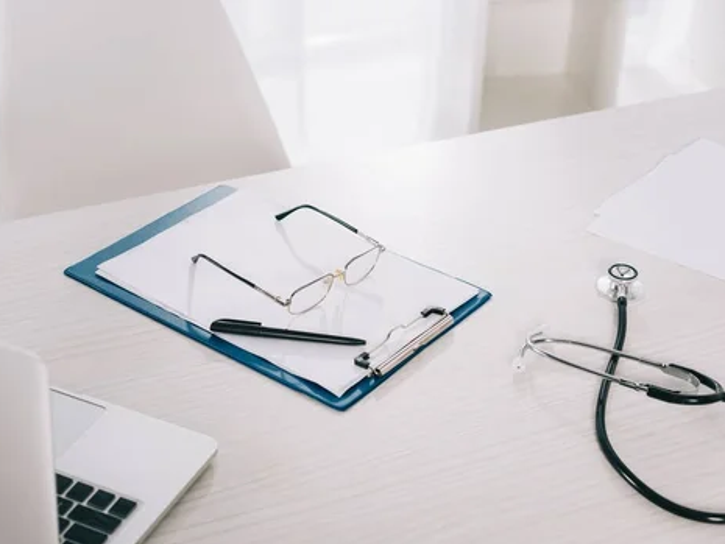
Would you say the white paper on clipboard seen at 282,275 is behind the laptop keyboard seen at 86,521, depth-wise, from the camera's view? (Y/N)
Y.
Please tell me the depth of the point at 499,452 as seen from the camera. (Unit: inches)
49.0 in.
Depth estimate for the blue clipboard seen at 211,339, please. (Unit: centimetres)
135.1 cm.
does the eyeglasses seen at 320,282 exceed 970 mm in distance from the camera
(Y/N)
Y.
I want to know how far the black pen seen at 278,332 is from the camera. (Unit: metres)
1.347 m.
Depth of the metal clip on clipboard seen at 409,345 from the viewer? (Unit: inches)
52.5 in.
